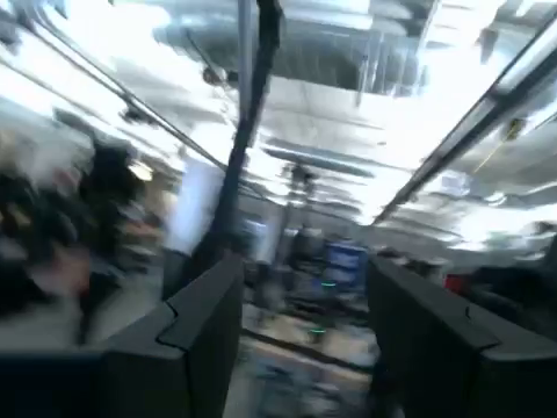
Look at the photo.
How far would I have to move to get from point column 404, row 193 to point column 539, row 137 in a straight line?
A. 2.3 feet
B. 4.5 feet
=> B
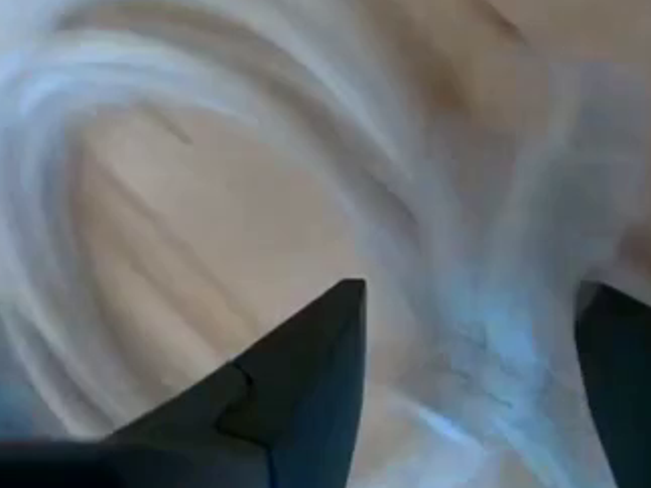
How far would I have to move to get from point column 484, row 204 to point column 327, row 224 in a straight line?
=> 0.1 feet
